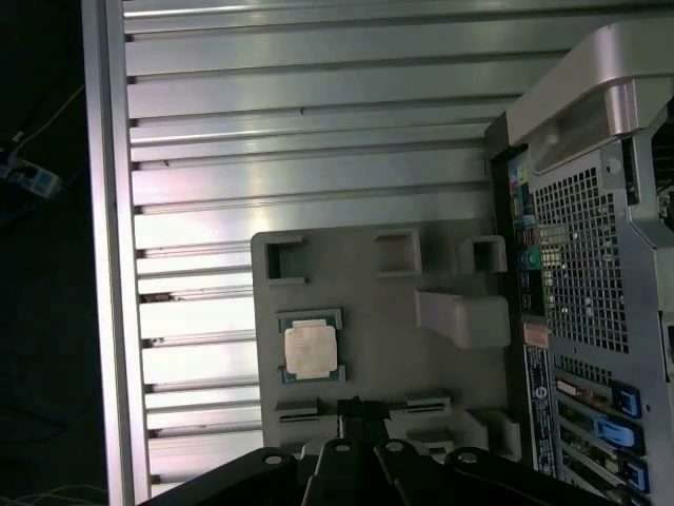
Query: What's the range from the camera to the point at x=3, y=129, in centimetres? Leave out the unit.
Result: 116
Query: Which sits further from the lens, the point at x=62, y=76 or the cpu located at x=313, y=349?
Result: point at x=62, y=76
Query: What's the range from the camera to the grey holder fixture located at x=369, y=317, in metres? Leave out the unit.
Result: 0.37
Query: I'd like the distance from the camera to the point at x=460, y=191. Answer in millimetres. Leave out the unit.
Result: 378
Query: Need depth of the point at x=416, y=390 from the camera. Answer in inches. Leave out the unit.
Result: 14
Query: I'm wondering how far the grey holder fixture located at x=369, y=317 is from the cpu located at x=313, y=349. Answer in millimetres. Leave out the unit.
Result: 56
